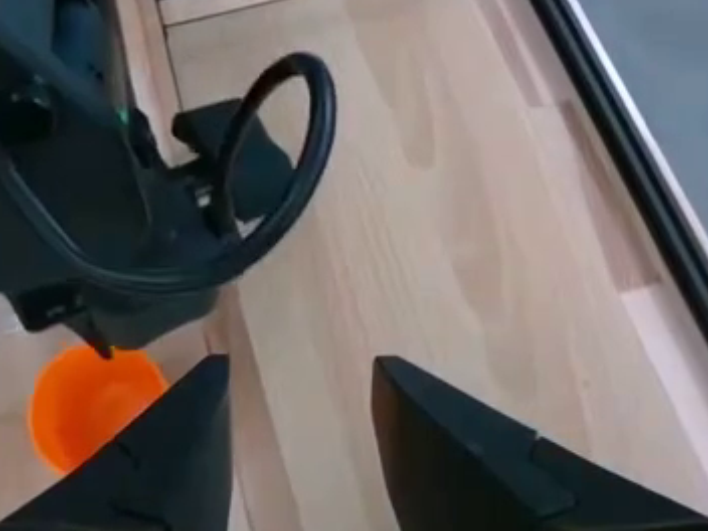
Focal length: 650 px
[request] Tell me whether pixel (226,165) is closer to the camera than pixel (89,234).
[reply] no
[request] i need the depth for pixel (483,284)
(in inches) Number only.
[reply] 14.5
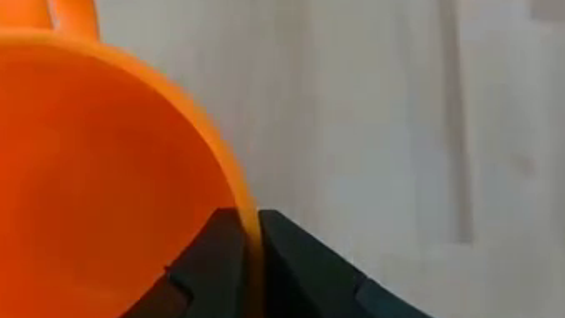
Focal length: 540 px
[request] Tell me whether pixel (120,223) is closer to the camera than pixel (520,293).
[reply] yes
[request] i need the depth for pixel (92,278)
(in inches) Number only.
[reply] 5.4
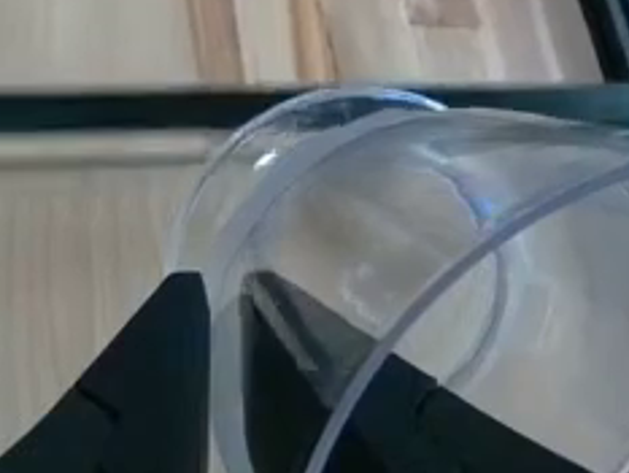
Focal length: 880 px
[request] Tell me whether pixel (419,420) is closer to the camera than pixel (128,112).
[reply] yes
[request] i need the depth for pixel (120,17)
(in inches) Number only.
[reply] 15.8
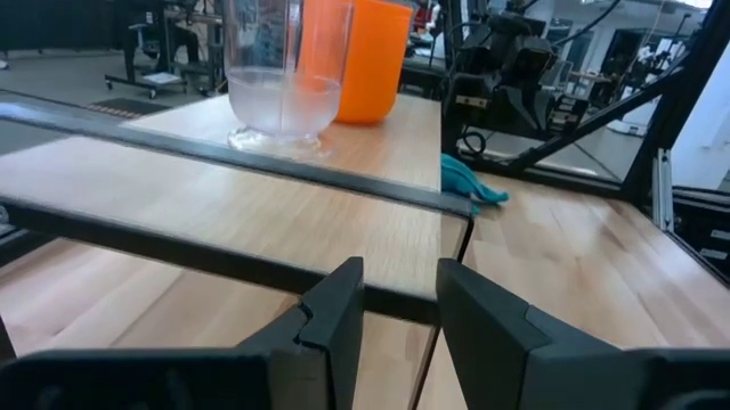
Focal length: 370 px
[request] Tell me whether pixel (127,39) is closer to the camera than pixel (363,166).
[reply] no
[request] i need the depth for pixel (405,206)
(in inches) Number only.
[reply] 7.1
